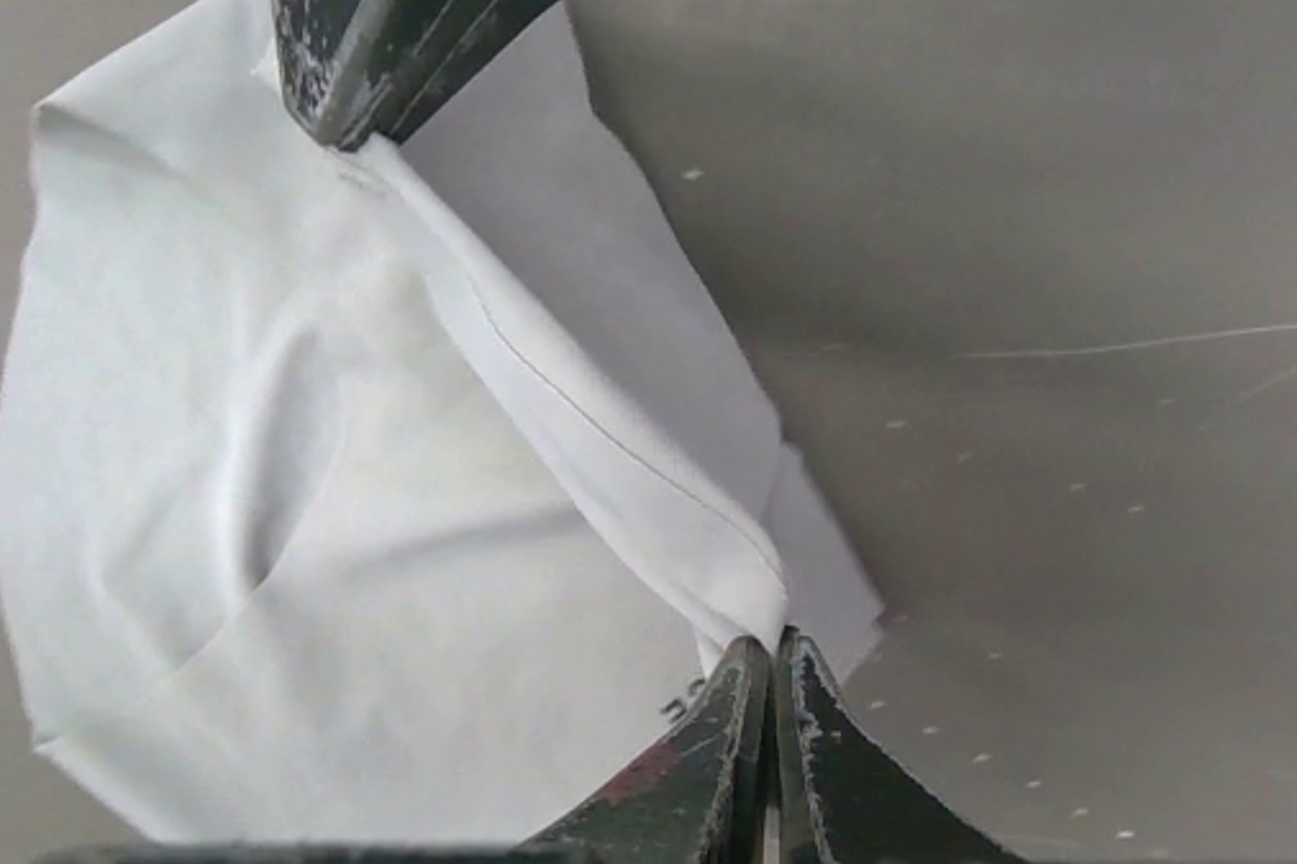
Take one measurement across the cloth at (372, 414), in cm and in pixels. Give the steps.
Physical size ~ 18.5 cm
Opposite edges: (6, 610), (680, 251)
Size in pixels = sqrt((680 - 6)**2 + (610 - 251)**2) = 764 px
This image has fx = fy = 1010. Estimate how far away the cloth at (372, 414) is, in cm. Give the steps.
Depth = focal length * physical size / size in pixels = 1010 * 18.5 / 764 = 24.5 cm
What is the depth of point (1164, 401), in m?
0.252
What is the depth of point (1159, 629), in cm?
25.6
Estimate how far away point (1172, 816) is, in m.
0.259
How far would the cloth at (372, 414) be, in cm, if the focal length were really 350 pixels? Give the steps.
Depth = focal length * physical size / size in pixels = 350 * 18.5 / 764 = 8.5 cm
